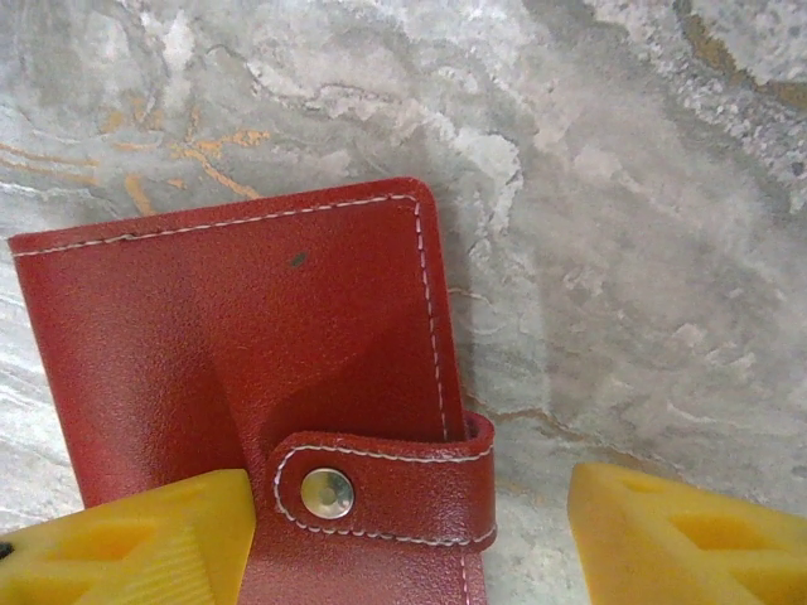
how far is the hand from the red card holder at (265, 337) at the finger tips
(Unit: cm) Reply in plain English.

It measures 4.0 cm.

